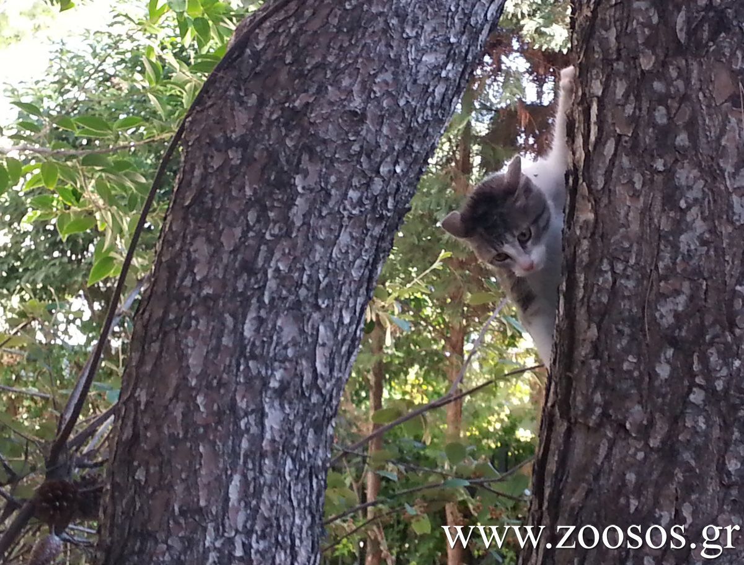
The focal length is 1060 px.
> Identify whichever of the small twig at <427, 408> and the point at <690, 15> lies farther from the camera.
The small twig at <427, 408>, I'd say.
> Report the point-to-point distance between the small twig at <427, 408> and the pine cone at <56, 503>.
That's roughly 460 mm.
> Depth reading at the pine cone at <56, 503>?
Close to 1122 mm.
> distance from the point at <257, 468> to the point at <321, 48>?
Best guess: 425 mm.
